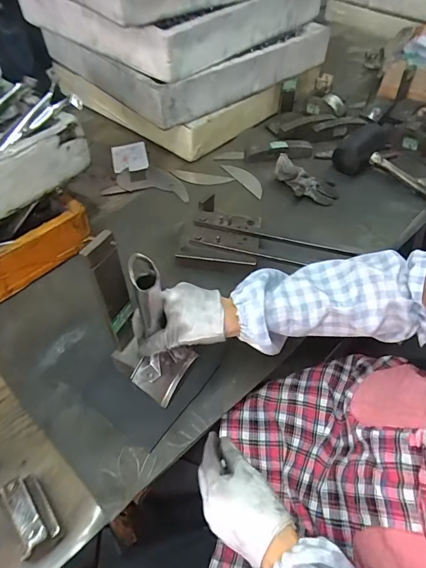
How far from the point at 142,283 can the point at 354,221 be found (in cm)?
50.6

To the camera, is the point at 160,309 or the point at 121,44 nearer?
the point at 160,309

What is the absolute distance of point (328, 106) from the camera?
0.92 m

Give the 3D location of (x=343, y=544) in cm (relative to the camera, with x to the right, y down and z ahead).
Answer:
(14.2, 28.3, 40.2)

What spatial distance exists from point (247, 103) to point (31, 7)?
0.55 m

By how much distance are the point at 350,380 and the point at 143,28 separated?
0.70m

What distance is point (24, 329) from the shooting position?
564 mm

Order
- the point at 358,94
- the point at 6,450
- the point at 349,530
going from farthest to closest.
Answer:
the point at 358,94 → the point at 6,450 → the point at 349,530

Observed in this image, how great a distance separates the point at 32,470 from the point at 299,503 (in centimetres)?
32.4

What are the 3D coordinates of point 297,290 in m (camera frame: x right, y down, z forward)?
(0.100, 0.007, 0.438)

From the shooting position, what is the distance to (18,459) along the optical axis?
0.44m

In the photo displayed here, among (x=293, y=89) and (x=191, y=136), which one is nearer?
(x=191, y=136)

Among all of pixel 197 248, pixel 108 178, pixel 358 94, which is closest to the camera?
pixel 197 248

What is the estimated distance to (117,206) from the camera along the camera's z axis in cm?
75.4

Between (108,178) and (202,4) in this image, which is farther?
(108,178)

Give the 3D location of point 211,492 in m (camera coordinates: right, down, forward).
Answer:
(-0.002, 0.212, 0.376)

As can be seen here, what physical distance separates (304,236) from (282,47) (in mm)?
495

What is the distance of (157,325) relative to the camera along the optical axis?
0.43 metres

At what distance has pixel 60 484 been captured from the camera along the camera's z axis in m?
0.43

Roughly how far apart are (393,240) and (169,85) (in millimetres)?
526

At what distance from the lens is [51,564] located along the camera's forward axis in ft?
1.26

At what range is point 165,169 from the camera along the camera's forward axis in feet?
2.76

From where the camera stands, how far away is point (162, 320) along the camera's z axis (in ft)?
1.42
